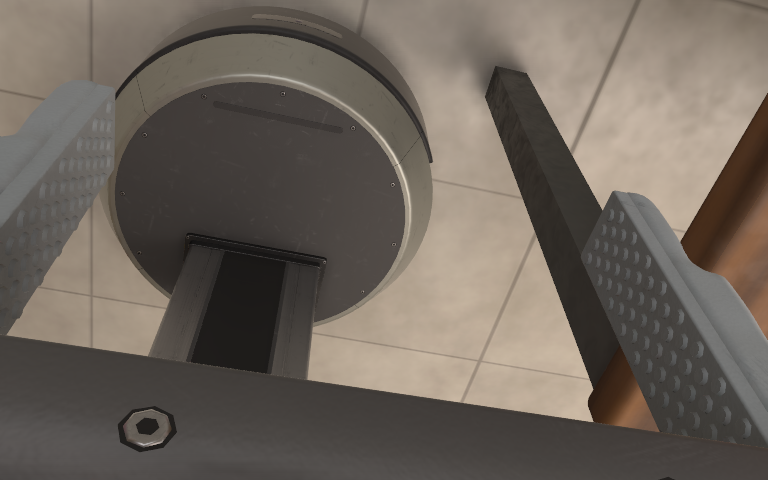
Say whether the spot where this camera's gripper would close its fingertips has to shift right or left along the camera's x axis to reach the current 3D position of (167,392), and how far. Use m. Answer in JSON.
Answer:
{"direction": "left", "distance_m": 0.016}

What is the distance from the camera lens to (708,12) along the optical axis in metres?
1.150

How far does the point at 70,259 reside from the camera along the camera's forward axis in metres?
1.417

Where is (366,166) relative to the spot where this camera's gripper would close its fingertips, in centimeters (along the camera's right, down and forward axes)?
(-2.3, -9.8, 86.8)

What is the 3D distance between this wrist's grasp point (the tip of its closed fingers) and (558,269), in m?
0.642

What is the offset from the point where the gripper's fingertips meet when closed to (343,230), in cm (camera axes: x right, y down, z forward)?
(-6.2, -0.2, 93.2)

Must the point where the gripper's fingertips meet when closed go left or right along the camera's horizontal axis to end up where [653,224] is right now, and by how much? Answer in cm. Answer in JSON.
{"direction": "right", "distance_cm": 6.1}

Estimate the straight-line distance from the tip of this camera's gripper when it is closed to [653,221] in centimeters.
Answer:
6.3

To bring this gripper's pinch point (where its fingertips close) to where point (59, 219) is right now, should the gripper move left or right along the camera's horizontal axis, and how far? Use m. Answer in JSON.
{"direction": "left", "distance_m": 0.054}

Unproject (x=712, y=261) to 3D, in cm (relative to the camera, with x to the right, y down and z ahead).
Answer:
(23.6, 1.5, 48.1)

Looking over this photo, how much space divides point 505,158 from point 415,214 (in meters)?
0.307

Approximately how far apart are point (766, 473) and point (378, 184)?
0.974m

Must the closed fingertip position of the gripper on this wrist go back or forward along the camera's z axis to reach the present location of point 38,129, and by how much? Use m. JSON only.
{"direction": "back", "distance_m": 0.035}

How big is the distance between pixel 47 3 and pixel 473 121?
0.765 metres

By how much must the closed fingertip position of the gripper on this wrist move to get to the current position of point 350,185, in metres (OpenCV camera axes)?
(-0.048, -0.071, 0.885)

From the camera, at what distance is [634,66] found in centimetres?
120.2

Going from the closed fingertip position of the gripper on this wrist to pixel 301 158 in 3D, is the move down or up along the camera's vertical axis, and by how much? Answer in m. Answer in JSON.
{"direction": "up", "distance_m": 0.109}

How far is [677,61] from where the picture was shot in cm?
119.8

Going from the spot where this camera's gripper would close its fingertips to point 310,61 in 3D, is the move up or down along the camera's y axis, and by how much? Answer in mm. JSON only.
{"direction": "up", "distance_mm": 244}

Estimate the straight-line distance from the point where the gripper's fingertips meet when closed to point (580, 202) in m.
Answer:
0.708
